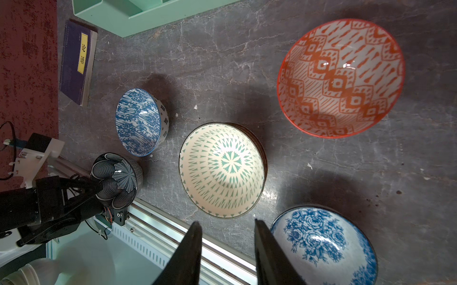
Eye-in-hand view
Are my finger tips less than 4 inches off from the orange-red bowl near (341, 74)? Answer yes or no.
No.

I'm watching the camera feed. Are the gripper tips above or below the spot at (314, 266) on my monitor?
Above.

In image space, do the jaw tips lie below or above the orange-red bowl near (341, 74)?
Below.

